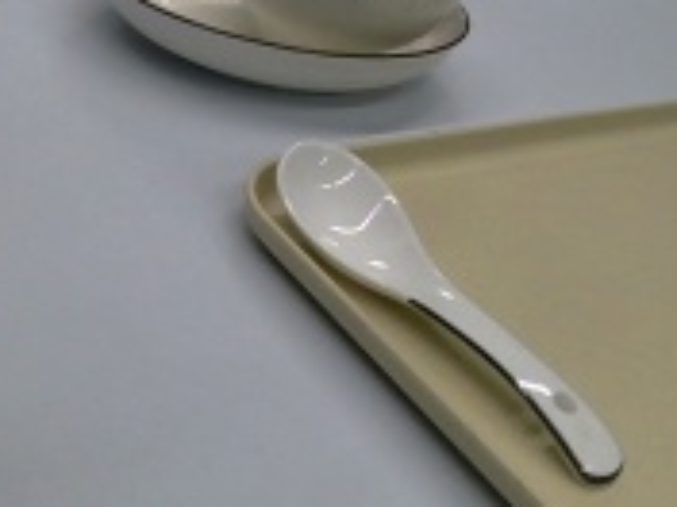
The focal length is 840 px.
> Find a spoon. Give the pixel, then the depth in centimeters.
(444, 293), 24.7 cm
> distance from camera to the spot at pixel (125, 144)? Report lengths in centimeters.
30.0 cm
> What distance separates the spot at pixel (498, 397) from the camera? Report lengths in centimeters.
23.3 cm
